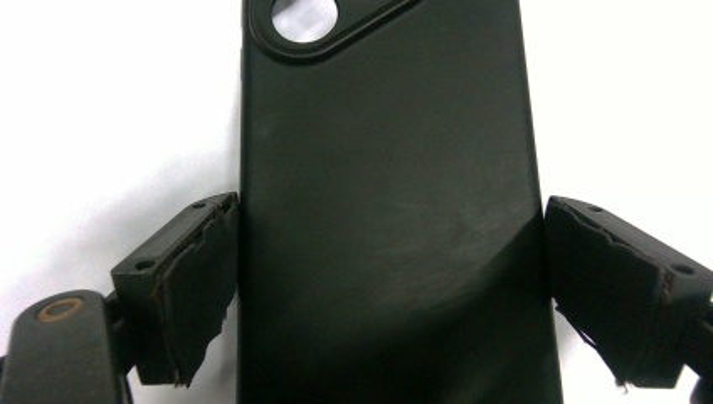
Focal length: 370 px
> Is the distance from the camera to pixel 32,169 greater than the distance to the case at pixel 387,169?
Yep.
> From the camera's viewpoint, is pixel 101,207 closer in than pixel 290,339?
Nope.
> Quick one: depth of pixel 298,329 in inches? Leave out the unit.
3.5
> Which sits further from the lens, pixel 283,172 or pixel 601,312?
pixel 283,172
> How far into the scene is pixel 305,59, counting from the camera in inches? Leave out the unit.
3.6
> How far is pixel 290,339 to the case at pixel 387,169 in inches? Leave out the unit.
1.9
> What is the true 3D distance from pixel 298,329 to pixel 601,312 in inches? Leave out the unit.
2.6
